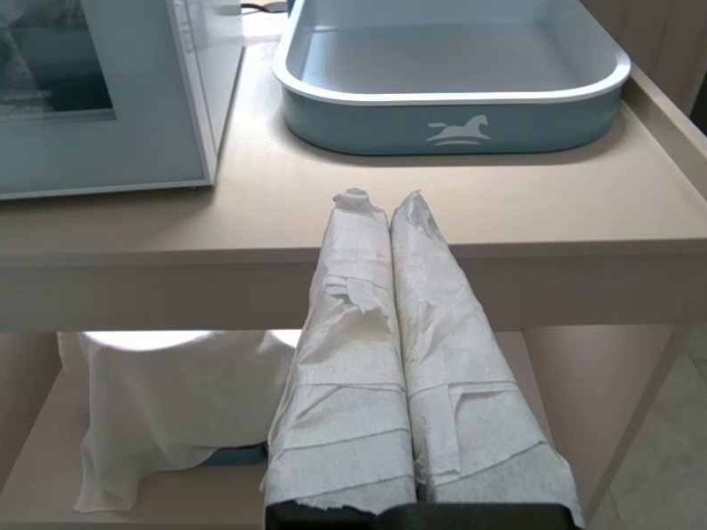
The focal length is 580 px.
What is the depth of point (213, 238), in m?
0.459
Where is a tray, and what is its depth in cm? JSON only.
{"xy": [474, 67], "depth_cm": 69.3}
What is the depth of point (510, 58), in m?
0.702
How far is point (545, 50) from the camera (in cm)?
70.8
